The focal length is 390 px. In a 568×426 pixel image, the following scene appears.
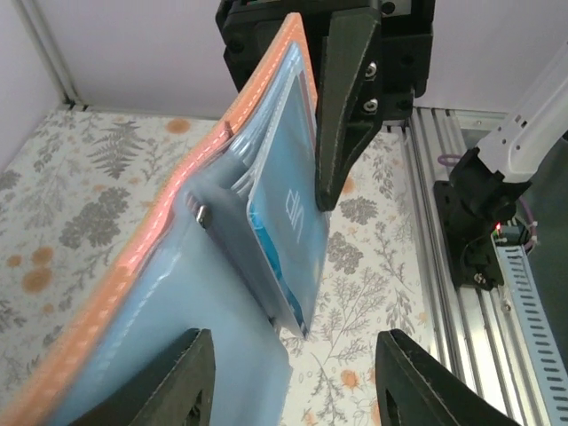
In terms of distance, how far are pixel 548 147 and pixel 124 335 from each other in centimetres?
50.5

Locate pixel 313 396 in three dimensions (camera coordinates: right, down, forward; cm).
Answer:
(3.5, 21.7, 45.3)

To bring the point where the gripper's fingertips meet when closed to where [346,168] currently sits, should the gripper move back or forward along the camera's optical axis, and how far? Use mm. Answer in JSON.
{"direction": "forward", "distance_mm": 76}

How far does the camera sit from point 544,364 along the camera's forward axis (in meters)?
0.474

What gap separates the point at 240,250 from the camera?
106 mm

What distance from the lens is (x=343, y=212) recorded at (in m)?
0.626

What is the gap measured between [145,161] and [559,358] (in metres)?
0.693

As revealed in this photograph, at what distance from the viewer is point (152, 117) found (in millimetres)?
768

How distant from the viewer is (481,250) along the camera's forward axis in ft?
1.838

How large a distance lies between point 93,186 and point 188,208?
0.637 m

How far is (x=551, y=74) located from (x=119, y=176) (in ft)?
2.088

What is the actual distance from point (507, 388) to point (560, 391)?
2.49 inches

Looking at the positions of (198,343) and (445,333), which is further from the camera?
(445,333)

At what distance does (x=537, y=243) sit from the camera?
0.585 m

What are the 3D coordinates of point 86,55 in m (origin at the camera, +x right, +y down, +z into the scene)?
(-0.392, -0.313, 0.761)

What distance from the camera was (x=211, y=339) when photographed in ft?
0.297

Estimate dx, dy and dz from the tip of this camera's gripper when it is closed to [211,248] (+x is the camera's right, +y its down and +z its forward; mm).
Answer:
(-22, -25, 4)

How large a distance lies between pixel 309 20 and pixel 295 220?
0.096 metres

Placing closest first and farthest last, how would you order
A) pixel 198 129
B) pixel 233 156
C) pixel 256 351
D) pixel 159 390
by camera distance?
1. pixel 159 390
2. pixel 233 156
3. pixel 256 351
4. pixel 198 129

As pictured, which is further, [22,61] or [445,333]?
[22,61]

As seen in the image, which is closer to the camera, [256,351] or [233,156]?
[233,156]

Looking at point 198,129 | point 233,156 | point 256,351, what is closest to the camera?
point 233,156

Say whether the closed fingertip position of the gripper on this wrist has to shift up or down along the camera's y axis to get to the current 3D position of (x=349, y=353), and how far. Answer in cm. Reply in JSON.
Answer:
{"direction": "down", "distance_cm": 14.4}

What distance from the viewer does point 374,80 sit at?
0.570 ft

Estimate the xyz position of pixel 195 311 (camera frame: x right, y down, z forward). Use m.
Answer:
(-0.021, 0.024, 0.093)

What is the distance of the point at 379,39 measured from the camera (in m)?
0.160

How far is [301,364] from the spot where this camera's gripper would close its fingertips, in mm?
410
